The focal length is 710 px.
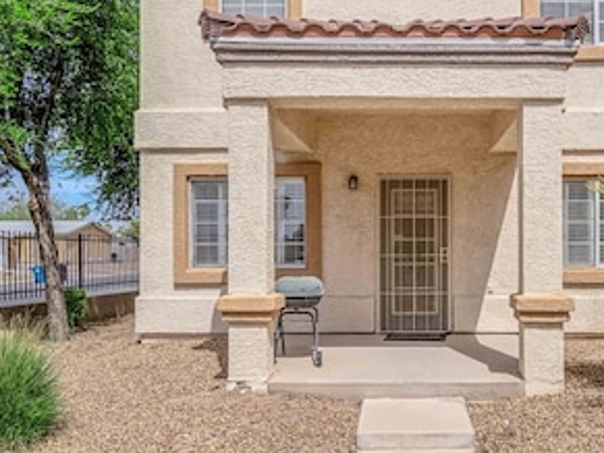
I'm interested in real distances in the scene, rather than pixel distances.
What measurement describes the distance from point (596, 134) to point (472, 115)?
7.10ft

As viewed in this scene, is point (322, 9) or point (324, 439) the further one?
point (322, 9)

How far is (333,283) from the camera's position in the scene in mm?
11820

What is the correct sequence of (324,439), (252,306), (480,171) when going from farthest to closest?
(480,171), (252,306), (324,439)

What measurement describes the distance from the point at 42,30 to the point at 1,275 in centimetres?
598

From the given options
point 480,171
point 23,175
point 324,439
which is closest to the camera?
point 324,439

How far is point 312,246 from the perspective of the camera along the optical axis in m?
11.8

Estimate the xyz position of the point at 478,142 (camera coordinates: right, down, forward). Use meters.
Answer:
(2.84, -1.35, 11.11)

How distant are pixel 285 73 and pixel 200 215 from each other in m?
4.77

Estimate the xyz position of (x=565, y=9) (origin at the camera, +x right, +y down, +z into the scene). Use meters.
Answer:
(4.37, -3.61, 11.01)

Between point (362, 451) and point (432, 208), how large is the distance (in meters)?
5.61

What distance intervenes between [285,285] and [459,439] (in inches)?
140

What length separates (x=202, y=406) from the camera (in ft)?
26.5

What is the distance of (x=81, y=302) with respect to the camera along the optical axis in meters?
15.7

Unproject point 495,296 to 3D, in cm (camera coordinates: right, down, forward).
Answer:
(312, 114, 1127)

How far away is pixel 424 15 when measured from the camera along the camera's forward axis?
37.5ft

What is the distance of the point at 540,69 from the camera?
758 centimetres

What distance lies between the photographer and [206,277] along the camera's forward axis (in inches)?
483

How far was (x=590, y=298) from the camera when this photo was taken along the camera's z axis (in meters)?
11.0

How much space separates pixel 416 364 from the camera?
896 cm

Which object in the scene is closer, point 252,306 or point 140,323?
point 252,306

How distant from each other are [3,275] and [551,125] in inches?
473

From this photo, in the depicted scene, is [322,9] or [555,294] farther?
[322,9]
